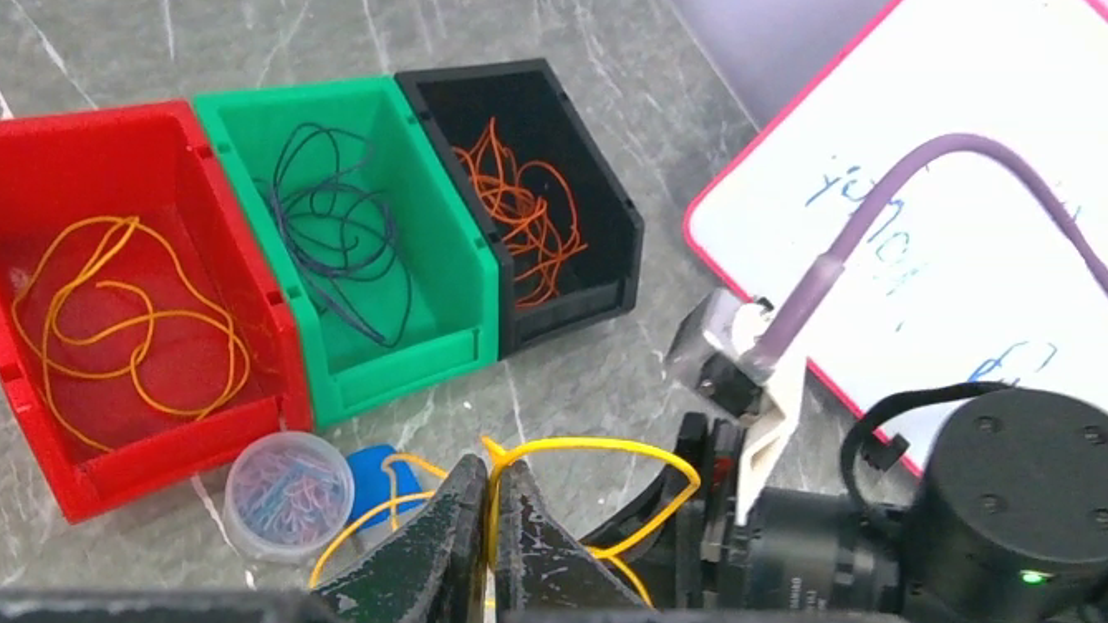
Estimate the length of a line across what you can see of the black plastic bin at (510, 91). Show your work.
Physical size ≈ 18.4 cm
Opposite edges: (486, 64), (585, 324)
Size in the image = √((585 − 486)² + (324 − 64)²) = 278 px
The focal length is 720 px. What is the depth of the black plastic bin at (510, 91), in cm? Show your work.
Distance from the camera = focal length × physical size / size in the image = 720 × 18.4 / 278 = 47.7 cm
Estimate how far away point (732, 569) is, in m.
0.27
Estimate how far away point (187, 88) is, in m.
0.46
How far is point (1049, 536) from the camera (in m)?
0.20
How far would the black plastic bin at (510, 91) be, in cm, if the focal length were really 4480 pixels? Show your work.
Distance from the camera = focal length × physical size / size in the image = 4480 × 18.4 / 278 = 296.5 cm
